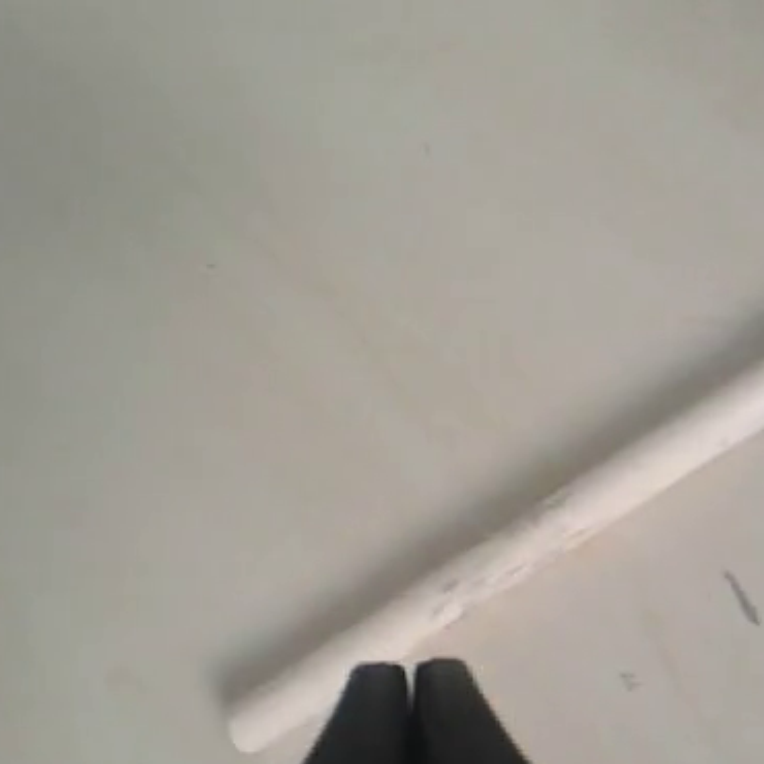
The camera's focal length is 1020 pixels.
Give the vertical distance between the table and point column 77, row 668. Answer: around 0.0 cm
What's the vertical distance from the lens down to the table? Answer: around 25.3 cm
